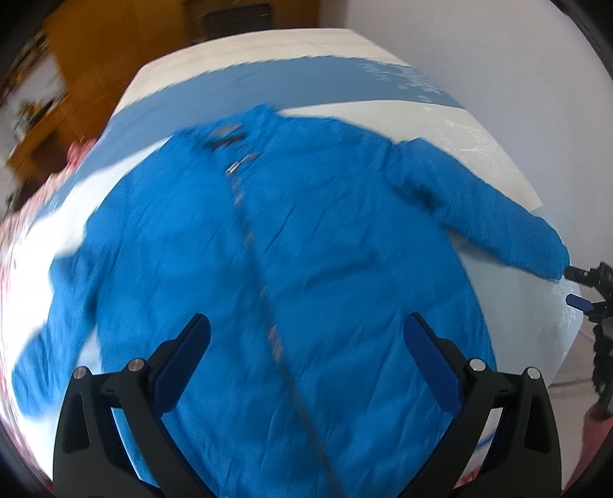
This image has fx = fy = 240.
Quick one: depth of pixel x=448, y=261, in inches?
9.0
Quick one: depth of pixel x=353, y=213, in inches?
9.9
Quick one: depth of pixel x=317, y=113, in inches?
13.7
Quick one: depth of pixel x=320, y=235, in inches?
9.3
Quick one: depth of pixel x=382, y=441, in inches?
5.7
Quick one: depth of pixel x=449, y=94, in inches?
18.8
